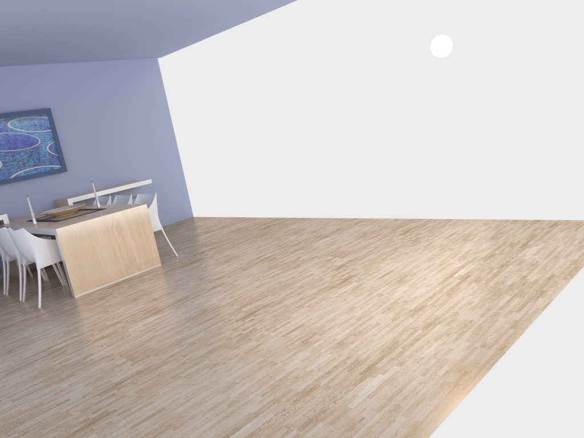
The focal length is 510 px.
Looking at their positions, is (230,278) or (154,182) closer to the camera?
(230,278)

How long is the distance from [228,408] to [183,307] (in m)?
1.76

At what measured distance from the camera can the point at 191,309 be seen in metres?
4.08

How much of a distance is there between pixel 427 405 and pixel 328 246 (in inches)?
120

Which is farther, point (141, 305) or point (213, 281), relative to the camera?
point (213, 281)

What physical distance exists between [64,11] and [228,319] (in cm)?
333

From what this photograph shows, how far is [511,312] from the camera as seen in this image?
2978 mm

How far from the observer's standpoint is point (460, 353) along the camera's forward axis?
262cm

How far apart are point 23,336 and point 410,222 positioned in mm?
3905

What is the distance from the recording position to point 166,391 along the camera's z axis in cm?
281

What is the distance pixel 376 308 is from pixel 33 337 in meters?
2.79

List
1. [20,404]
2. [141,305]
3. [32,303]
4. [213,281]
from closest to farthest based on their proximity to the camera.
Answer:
1. [20,404]
2. [141,305]
3. [213,281]
4. [32,303]

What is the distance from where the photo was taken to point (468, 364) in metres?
2.51

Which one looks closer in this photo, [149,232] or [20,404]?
[20,404]

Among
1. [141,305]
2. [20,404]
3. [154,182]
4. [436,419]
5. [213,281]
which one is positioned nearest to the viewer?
[436,419]

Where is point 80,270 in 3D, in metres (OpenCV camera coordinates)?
(-2.14, 0.52, 5.10)

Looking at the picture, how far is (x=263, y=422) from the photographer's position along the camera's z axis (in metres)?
2.35

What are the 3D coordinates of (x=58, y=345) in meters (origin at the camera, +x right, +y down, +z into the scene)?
(-1.77, 0.96, 3.82)

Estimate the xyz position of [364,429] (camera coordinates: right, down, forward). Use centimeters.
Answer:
(31, 90, 215)

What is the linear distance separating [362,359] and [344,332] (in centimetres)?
39

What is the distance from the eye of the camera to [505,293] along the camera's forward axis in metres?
3.25

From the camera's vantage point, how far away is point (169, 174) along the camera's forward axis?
8456 mm

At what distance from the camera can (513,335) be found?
271 cm
